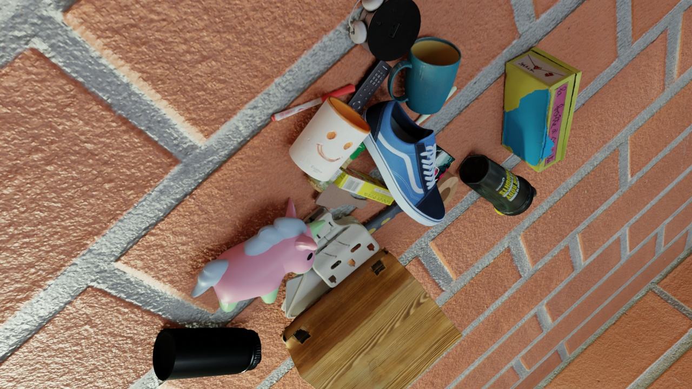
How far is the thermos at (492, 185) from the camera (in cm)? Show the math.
Opposite edges: (459, 165), (529, 206)
True span parallel to the image plane: about 17.9 cm
Span in the image = sqrt((529 - 459)^2 + (206 - 165)^2) = 81 px
Focal length: about 500 px
Distance from the camera = focal length * true span / span in the image = 500 * 17.9 / 81 = 110.5 cm
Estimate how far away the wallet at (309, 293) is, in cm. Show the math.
Opposite edges: (281, 309), (320, 277)
True span parallel to the image plane: about 10.1 cm
Span in the image = sqrt((320 - 281)^2 + (309 - 277)^2) = 50 px
Distance from the camera = focal length * true span / span in the image = 500 * 10.1 / 50 = 101.0 cm
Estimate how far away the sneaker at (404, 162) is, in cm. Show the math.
Opposite edges: (378, 103), (441, 221)
True span parallel to the image plane: about 22.2 cm
Span in the image = sqrt((441 - 378)^2 + (221 - 103)^2) = 134 px
Distance from the camera = focal length * true span / span in the image = 500 * 22.2 / 134 = 82.8 cm
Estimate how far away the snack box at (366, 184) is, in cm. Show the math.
Opposite edges: (332, 176), (394, 200)
True span parallel to the image plane: about 12.0 cm
Span in the image = sqrt((394 - 332)^2 + (200 - 176)^2) = 66 px
Distance from the camera = focal length * true span / span in the image = 500 * 12.0 / 66 = 90.9 cm
